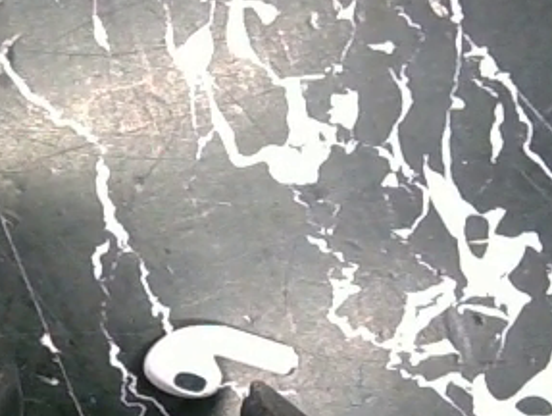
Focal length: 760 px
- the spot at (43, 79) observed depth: 148 mm.
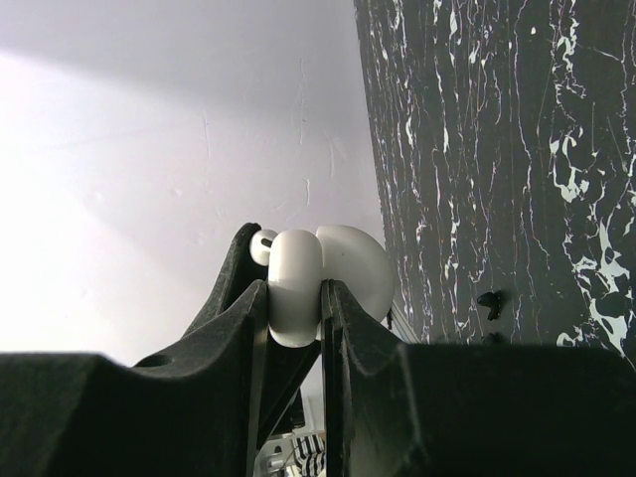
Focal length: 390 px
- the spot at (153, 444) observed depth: 45 mm.
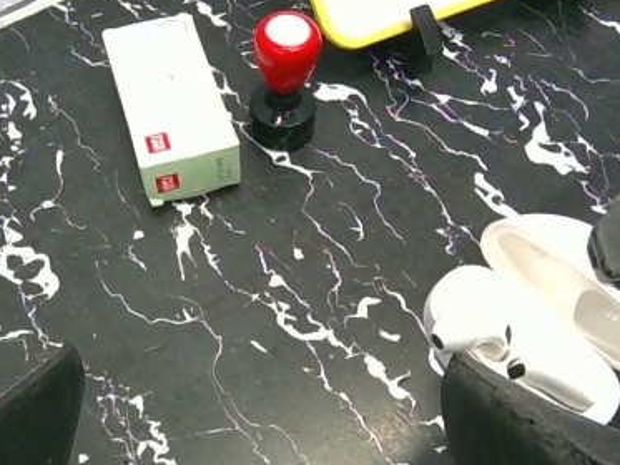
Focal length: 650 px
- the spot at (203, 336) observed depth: 336 mm.
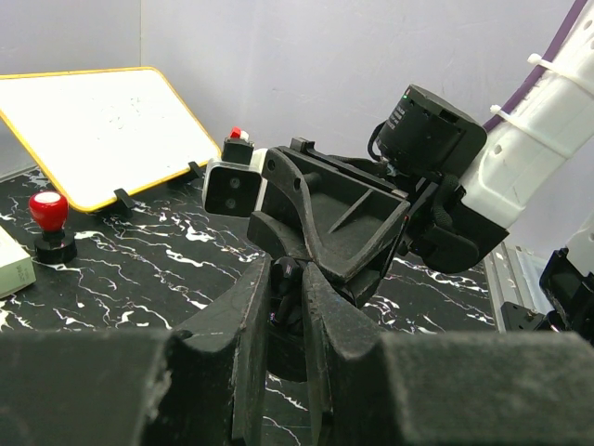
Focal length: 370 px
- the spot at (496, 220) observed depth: 292 mm.
